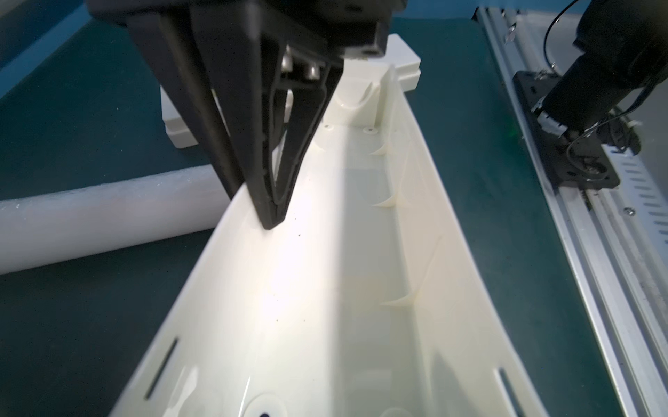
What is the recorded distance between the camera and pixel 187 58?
7.6 centimetres

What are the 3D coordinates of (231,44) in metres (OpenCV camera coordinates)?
(-0.029, -0.048, 0.067)

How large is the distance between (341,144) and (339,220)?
0.081m

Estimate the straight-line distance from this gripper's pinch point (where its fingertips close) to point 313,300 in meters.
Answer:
0.048

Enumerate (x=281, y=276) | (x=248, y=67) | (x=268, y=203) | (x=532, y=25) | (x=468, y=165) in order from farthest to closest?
(x=532, y=25)
(x=468, y=165)
(x=281, y=276)
(x=268, y=203)
(x=248, y=67)

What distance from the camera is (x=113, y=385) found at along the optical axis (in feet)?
0.565

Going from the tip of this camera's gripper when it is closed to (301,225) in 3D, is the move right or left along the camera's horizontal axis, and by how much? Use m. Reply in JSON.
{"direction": "left", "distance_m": 0.021}

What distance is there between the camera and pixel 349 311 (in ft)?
0.461

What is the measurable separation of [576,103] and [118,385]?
0.492 m

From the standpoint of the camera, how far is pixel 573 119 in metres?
0.260

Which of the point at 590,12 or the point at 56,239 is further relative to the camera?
the point at 590,12

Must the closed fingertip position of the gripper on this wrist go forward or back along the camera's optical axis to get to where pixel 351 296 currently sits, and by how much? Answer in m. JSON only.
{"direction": "forward", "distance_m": 0.050}

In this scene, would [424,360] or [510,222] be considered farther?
[510,222]

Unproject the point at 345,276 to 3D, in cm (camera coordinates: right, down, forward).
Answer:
(1.0, 3.2, 15.2)

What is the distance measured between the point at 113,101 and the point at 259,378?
38.7cm

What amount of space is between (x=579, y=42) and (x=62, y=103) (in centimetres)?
60.9

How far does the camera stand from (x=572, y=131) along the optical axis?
10.56 inches

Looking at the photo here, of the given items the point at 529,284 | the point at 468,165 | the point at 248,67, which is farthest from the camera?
the point at 468,165

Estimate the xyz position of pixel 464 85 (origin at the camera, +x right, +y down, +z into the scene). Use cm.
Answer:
(19.3, -18.6, 33.5)

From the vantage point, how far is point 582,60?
24.3 cm

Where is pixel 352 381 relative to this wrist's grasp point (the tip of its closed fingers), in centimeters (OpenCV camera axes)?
(1.1, 2.6, 2.6)

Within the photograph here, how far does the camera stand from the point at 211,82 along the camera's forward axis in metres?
0.082

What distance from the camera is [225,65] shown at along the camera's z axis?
0.071 m

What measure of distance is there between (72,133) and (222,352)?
1.189 feet

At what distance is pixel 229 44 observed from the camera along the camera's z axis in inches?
2.65

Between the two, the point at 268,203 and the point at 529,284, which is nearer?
the point at 268,203

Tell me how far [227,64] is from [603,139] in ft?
1.330
